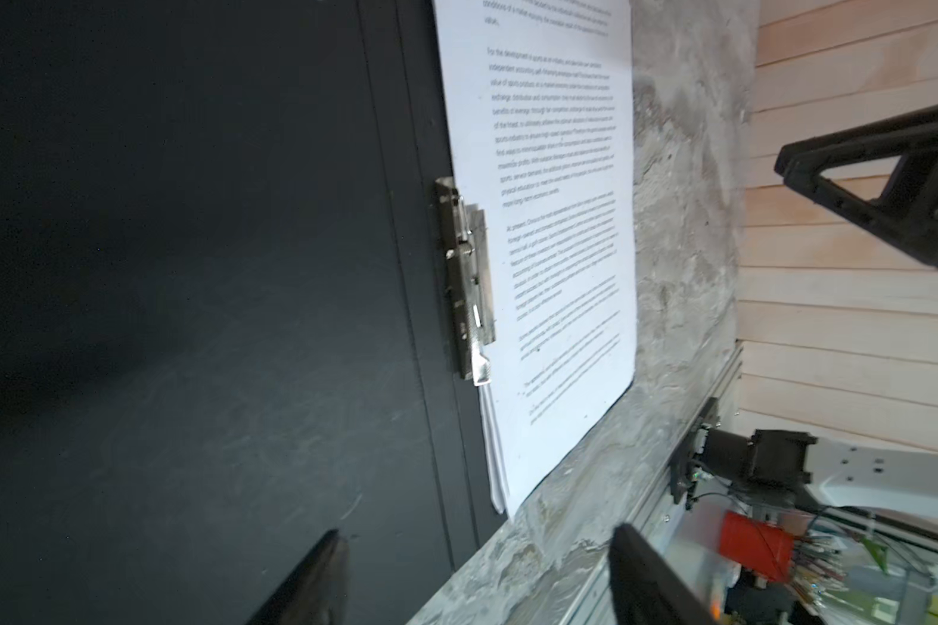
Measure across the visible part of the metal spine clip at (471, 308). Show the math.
Actual size ≈ 9.6 cm
Edge pixels: (459, 193), (480, 385)
Apparent size = √((480 - 459)² + (385 - 193)²) = 193 px
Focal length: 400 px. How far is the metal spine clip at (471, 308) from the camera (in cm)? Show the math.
Distance = focal length × actual size / apparent size = 400 × 9.6 / 193 = 19.9 cm
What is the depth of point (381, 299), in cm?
17.7
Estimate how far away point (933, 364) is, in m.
0.65
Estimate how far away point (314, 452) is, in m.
0.16
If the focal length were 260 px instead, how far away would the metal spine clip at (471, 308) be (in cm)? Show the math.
Distance = focal length × actual size / apparent size = 260 × 9.6 / 193 = 12.9 cm
